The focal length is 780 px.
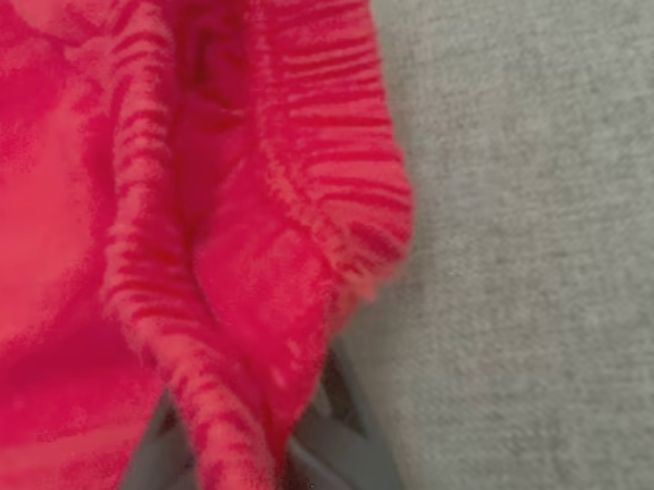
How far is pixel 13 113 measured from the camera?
0.110 m

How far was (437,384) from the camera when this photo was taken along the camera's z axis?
0.092m

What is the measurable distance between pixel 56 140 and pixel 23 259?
0.059 ft

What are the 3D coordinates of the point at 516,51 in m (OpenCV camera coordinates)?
(0.030, -0.031, 0.124)

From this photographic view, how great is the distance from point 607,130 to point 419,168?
1.03 inches

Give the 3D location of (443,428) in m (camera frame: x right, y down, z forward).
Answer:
(0.013, 0.021, 0.088)

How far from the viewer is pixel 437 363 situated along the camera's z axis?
0.307 ft

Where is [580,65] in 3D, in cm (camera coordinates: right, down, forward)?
(3.8, -2.7, 11.8)

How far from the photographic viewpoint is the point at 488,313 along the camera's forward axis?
96 millimetres

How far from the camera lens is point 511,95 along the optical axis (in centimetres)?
11.8

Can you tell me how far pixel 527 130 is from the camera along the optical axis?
0.370ft

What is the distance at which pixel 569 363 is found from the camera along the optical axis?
3.51 inches

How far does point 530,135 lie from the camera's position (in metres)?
0.112

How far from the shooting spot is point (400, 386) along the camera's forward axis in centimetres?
9.3
